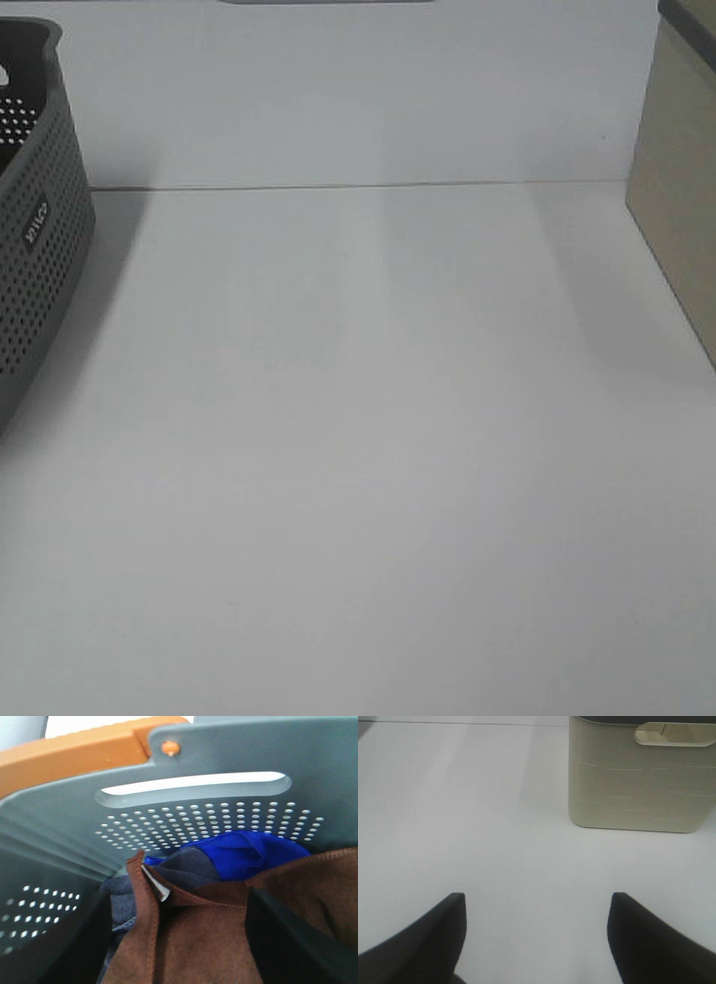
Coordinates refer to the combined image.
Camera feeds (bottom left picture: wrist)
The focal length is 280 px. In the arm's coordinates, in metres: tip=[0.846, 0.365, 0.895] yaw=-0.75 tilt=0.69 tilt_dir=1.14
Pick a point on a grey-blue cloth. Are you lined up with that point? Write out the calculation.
Grey-blue cloth: pixel (121, 908)
Going straight down, the gripper lands at: (203, 914)
Offset right in the picture ≈ -0.075 m
Offset up in the picture ≈ 0.005 m
Picture right, in the arm's axes = (cos(yaw), sin(yaw)) = (cos(-0.75), sin(-0.75)) = (0.732, -0.682)
Picture up, in the arm's axes = (-sin(yaw), cos(yaw)) = (0.682, 0.732)
Move = offset right × picture right + offset up × picture up = -0.075 × (0.732, -0.682) + 0.005 × (0.682, 0.732) = (-0.051, 0.055) m
New position = tip + move = (0.846, 0.365) + (-0.051, 0.055) = (0.795, 0.420) m
Length of the move = √((-0.051)² + 0.055²) = 0.075 m
Lined up (within 0.02 m)? 0.075 ≥ 0.02, so no
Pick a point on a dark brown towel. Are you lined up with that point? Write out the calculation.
Dark brown towel: pixel (206, 939)
Going straight down, the gripper lands at: (203, 914)
Offset right in the picture ≈ 0.003 m
Offset up in the picture ≈ -0.016 m
Picture right, in the arm's axes = (cos(yaw), sin(yaw)) = (cos(-0.75), sin(-0.75)) = (0.732, -0.682)
Picture up, in the arm's axes = (-sin(yaw), cos(yaw)) = (0.682, 0.732)
Move = offset right × picture right + offset up × picture up = 0.003 × (0.732, -0.682) + (-0.016) × (0.682, 0.732) = (-0.009, -0.014) m
New position = tip + move = (0.846, 0.365) + (-0.009, -0.014) = (0.837, 0.351) m
Length of the move = √((-0.009)² + (-0.014)²) = 0.017 m
Lined up (within 0.02 m)? 0.017 < 0.02, so yes
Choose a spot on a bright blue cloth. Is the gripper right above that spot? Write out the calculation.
Bright blue cloth: pixel (246, 852)
Going straight down, the gripper lands at: (203, 914)
Offset right in the picture ≈ 0.034 m
Offset up in the picture ≈ 0.052 m
Picture right, in the arm's axes = (cos(yaw), sin(yaw)) = (cos(-0.75), sin(-0.75)) = (0.732, -0.682)
Picture up, in the arm's axes = (-sin(yaw), cos(yaw)) = (0.682, 0.732)
Move = offset right × picture right + offset up × picture up = 0.034 × (0.732, -0.682) + 0.052 × (0.682, 0.732) = (0.060, 0.015) m
New position = tip + move = (0.846, 0.365) + (0.060, 0.015) = (0.906, 0.380) m
Length of the move = √(0.060² + 0.015²) = 0.062 m
Lined up (within 0.02 m)? 0.062 ≥ 0.02, so no
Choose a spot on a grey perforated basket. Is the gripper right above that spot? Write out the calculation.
Grey perforated basket: pixel (235, 756)
Going straight down, the gripper lands at: (203, 914)
Offset right in the picture ≈ 0.028 m
Offset up in the picture ≈ 0.075 m
Picture right, in the arm's axes = (cos(yaw), sin(yaw)) = (cos(-0.75), sin(-0.75)) = (0.732, -0.682)
Picture up, in the arm's axes = (-sin(yaw), cos(yaw)) = (0.682, 0.732)
Move = offset right × picture right + offset up × picture up = 0.028 × (0.732, -0.682) + 0.075 × (0.682, 0.732) = (0.072, 0.036) m
New position = tip + move = (0.846, 0.365) + (0.072, 0.036) = (0.918, 0.401) m
Length of the move = √(0.072² + 0.036²) = 0.080 m
Lined up (within 0.02 m)? 0.080 ≥ 0.02, so no
